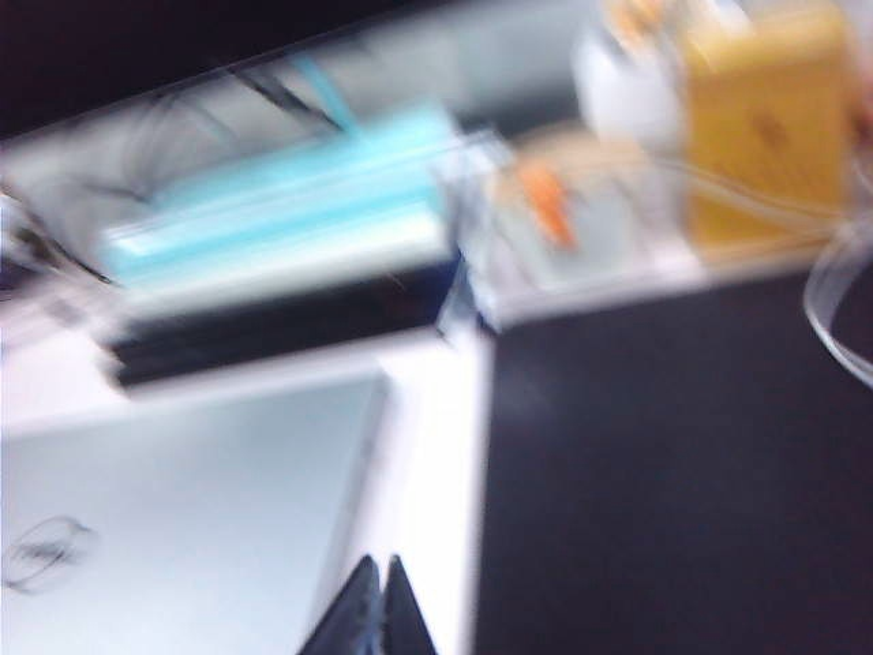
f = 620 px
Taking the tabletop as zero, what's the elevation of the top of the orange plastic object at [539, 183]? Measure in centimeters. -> Measured up from the tabletop, the highest point of the orange plastic object at [539, 183] is at 9.2 centimeters.
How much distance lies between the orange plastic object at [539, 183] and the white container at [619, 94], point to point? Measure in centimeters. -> Measured point to point, the orange plastic object at [539, 183] and the white container at [619, 94] are 12.0 centimeters apart.
